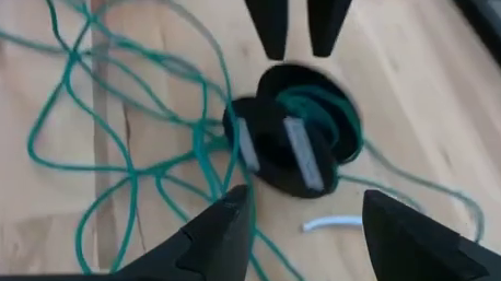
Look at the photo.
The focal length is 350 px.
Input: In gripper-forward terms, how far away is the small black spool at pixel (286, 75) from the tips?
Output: 90 millimeters
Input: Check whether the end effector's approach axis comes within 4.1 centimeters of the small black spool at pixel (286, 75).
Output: yep
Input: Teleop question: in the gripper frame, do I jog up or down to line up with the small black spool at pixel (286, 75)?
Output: up
